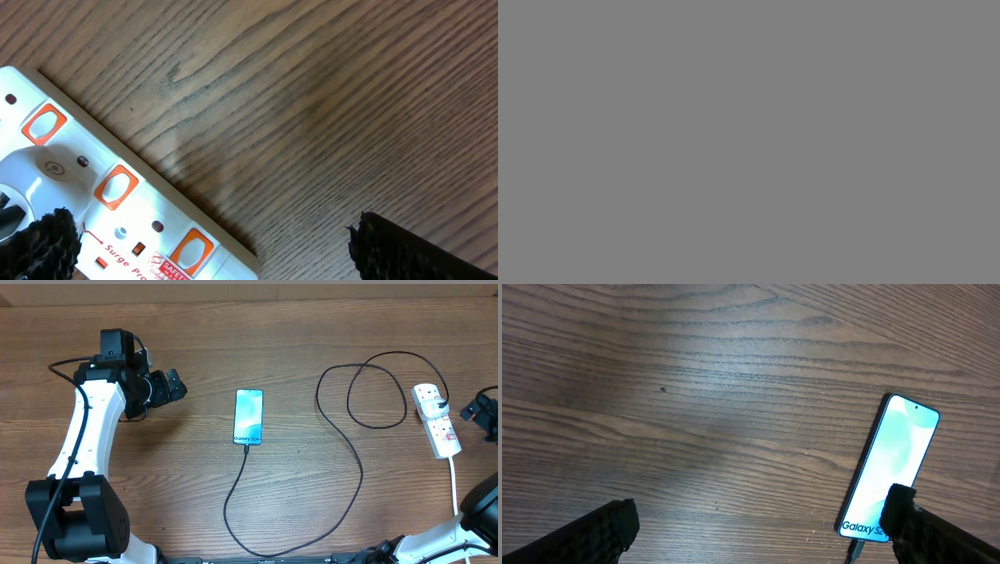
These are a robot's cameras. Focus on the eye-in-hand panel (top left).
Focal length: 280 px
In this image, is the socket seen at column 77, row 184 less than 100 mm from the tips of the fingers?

Yes.

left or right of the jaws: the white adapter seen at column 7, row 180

Left.

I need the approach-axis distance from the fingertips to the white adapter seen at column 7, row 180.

Approximately 29 mm.

